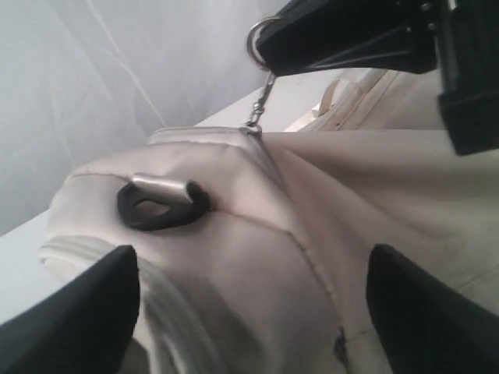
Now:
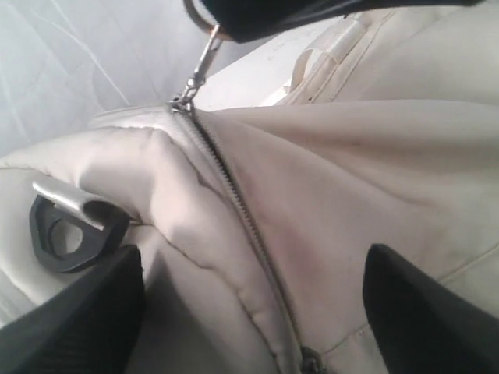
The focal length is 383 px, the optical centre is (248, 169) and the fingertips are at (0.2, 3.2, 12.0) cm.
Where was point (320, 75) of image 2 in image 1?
[348, 103]
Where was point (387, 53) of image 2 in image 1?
[410, 85]
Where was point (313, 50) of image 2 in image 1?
[341, 80]
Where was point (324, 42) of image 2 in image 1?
[352, 74]
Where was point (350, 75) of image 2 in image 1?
[376, 104]
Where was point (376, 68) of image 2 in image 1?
[400, 99]
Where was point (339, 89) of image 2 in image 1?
[365, 116]
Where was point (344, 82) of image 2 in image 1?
[370, 110]
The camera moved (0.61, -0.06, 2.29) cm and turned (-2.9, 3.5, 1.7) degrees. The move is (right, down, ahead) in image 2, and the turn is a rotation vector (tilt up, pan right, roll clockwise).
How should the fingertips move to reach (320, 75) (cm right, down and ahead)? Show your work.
Same point in image 1: (348, 103)
Lens distortion: small
Corrected for the turn = (348, 103) rotated by (2.9, -3.5, -1.7) degrees = (322, 81)
Shift in y = 81 − 75 = 6 px, too small to triangulate
Depth ≈ 27.3 cm
Right of the camera = (x − centre x) × depth ÷ focal length = (320 − 248) × 27.3 ÷ 383 = 5.1 cm
Down from the camera = (y − centre y) × depth ÷ focal length = (75 − 169) × 27.3 ÷ 383 = -6.7 cm
Offset = (right, down, depth) − fingertips = (5.1, -6.7, 27.3) − (0.2, 3.2, 12.0) = (4.9, -9.9, 15.3) cm
Between the fingers? no
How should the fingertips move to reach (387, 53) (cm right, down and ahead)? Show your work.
Same point in image 1: (410, 85)
Lens distortion: small
Corrected for the turn = (410, 85) rotated by (2.9, -3.5, -1.7) degrees = (382, 62)
Shift in y = 62 − 53 = 9 px, too small to triangulate
Depth ≈ 25.5 cm
Right of the camera ≈ 9.1 cm
Down from the camera ≈ -7.7 cm
Offset = (right, down, depth) − fingertips = (9.1, -7.7, 25.5) − (0.2, 3.2, 12.0) = (8.9, -10.9, 13.5) cm
Between the fingers? no
